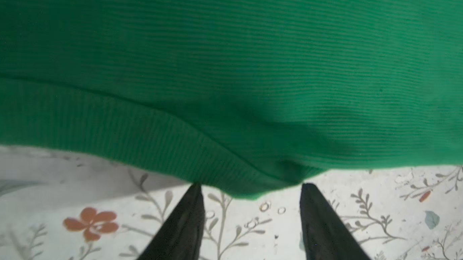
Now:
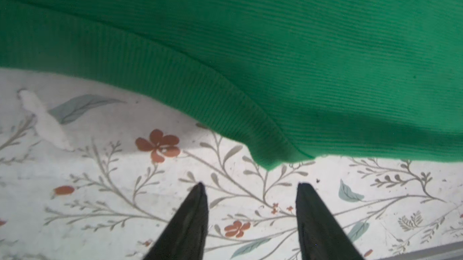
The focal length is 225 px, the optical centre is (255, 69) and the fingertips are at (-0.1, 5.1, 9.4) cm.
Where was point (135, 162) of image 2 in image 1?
[64, 244]
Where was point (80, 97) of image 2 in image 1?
out of view
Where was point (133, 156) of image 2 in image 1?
[62, 237]
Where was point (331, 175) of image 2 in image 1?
[289, 229]
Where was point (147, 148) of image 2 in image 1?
[79, 227]
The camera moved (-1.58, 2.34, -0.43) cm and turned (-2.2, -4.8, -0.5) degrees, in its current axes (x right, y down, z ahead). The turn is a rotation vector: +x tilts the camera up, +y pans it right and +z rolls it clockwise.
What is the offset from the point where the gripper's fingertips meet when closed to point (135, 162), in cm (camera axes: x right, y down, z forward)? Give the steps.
Same point in image 1: (64, 244)
Lens distortion: small
With the camera's turn undone = (64, 244) rotated by (2.2, 4.8, 0.5) degrees = (98, 219)
Shift in y = 219 - 162 = 57 px
Pixels from centre = 219 - 69 = 150 px
Depth = (focal length × move down - pixels from centre × move ahead) / shift = (225 × 2.34 - 150 × (-0.43)) / 57 = (526.5 - (-64.5)) / 57 = 591 / 57 = 10.4 cm
Right of the camera ≈ -5.5 cm
Down from the camera ≈ 4.1 cm
Offset = (right, down, depth) - fingertips = (-5.5, 4.1, 10.4) - (-0.1, 5.1, 9.4) = (-5.4, -1.0, 1.0) cm
Between the fingers? no
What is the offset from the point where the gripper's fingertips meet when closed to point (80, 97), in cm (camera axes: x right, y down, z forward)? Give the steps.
Same point in image 1: out of view, so can't triangulate
Depth by eye ≈ 9.3 cm
Right of the camera = (x - centre x) × depth / focal length = (80 - 255) × 9.3 / 225 = -7.2 cm
Down from the camera = (y - centre y) × depth / focal length = (97 - 69) × 9.3 / 225 = 1.2 cm
Offset = (right, down, depth) - fingertips = (-7.2, 1.2, 9.3) - (-0.1, 5.1, 9.4) = (-7.1, -3.9, -0.1) cm
Between the fingers? no
